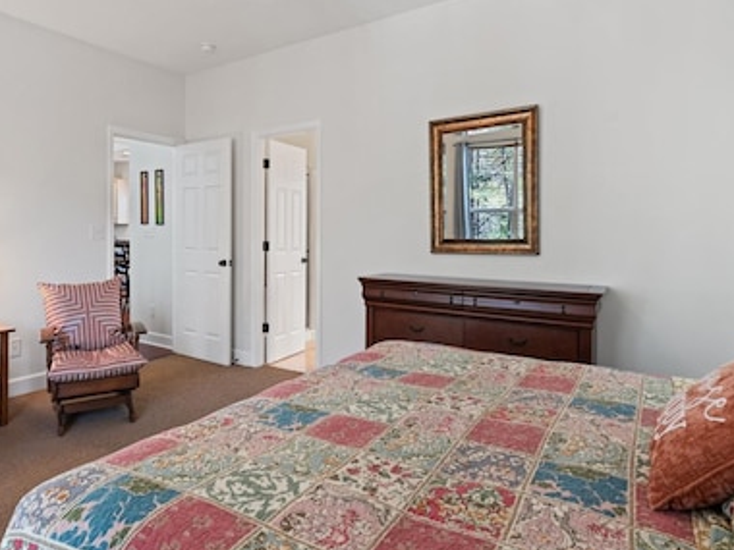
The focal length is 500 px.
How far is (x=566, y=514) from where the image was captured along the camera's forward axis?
106cm

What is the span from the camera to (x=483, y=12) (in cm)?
342

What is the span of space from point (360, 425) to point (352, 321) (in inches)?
104

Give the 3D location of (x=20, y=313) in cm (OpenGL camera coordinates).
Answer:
(-268, -30, -350)

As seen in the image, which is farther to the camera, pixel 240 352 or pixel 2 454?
pixel 240 352

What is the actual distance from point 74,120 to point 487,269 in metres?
3.45

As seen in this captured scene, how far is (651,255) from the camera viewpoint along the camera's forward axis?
10.2 feet

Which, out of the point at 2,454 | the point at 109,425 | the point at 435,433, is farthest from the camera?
the point at 109,425

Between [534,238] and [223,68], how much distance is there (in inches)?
127

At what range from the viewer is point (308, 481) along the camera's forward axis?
1.11 meters

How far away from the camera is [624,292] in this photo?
10.5 ft

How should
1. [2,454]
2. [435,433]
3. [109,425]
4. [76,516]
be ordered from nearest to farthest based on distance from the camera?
[76,516]
[435,433]
[2,454]
[109,425]

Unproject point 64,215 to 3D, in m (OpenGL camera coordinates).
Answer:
(-2.51, 0.50, -3.76)

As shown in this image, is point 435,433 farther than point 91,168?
No

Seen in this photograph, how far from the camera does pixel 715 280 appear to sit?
299cm

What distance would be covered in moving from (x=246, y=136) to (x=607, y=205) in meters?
2.98

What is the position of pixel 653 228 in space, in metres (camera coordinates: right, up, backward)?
(1.59, 0.28, -3.10)

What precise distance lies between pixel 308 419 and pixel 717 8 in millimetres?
3068

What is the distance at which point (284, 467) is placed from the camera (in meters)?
1.16

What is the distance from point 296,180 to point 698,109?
3240 millimetres

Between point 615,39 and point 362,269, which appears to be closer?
point 615,39

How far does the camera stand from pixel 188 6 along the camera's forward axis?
10.7 feet

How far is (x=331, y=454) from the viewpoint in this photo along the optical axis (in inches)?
49.4
